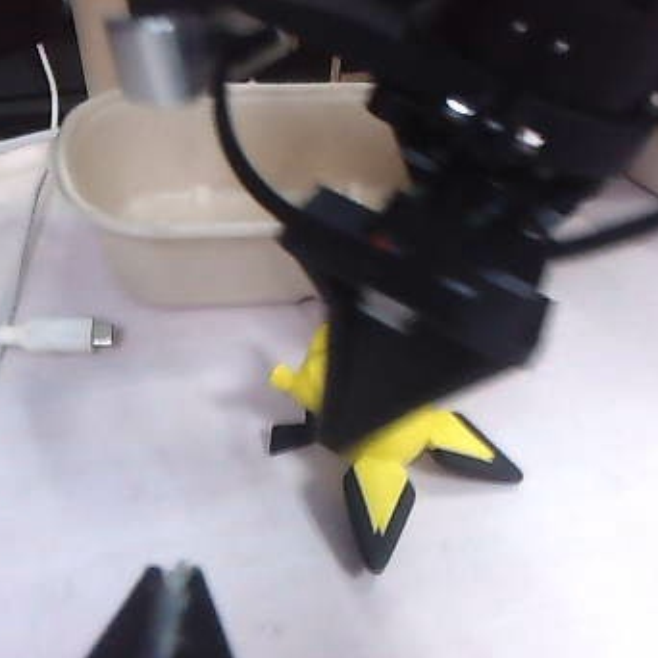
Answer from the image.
Question: From the tips of the fingers, how far forward along the approach axis is the yellow black-tipped doll?
Answer: 12.2 cm

Question: The yellow black-tipped doll, left of the hand or right of it?
Answer: right

